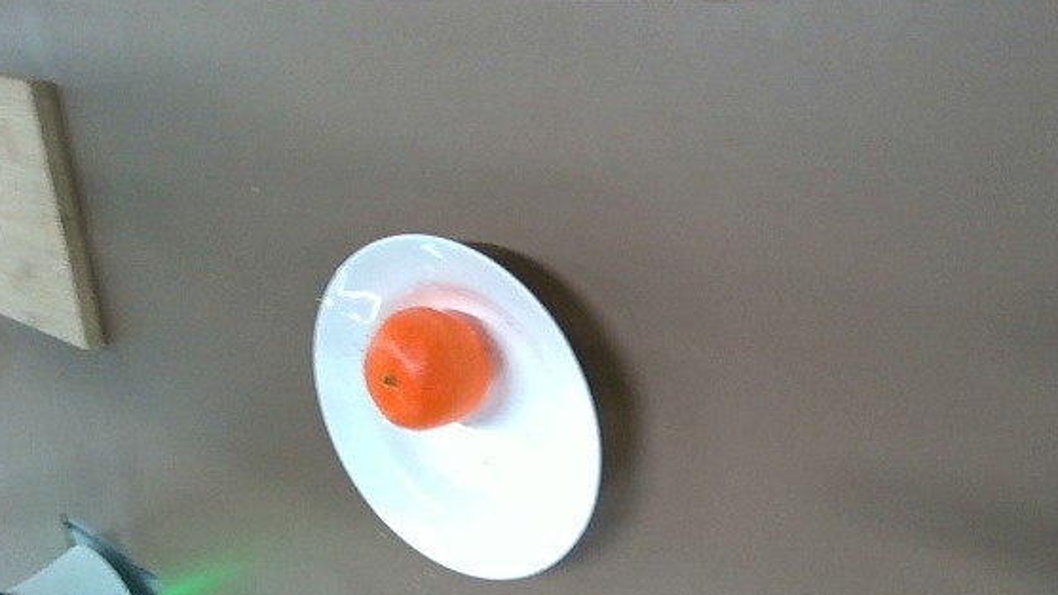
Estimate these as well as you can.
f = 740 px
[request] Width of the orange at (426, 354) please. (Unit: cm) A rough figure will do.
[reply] Roughly 7cm
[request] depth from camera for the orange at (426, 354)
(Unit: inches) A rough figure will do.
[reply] Roughly 16in
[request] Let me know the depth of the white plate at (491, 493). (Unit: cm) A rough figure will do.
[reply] Roughly 49cm
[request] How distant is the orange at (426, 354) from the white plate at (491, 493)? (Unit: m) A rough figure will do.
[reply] Roughly 0.12m
